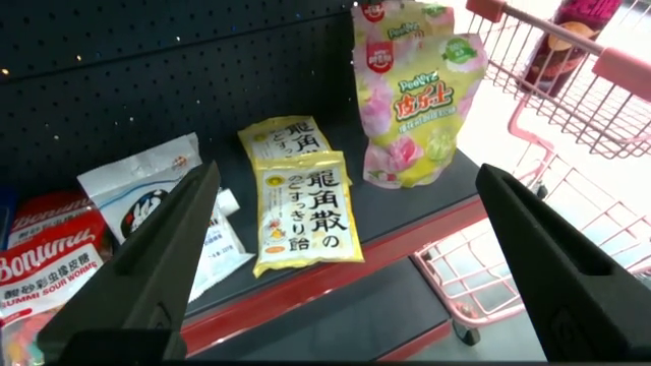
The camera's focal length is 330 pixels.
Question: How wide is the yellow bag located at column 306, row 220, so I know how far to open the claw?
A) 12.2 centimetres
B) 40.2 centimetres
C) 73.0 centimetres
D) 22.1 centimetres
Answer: A) 12.2 centimetres

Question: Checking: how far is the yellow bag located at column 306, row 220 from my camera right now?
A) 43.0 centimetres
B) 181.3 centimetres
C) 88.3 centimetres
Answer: A) 43.0 centimetres

